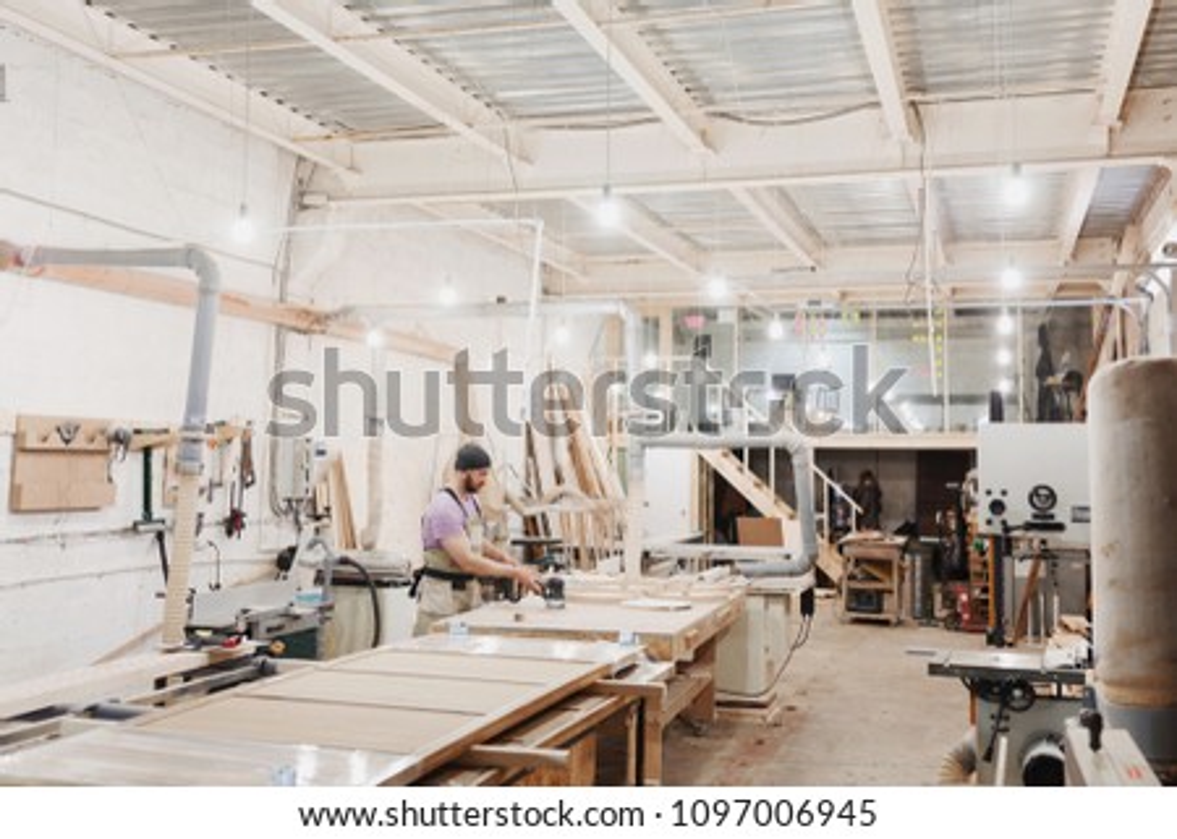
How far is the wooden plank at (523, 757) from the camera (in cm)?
223.0
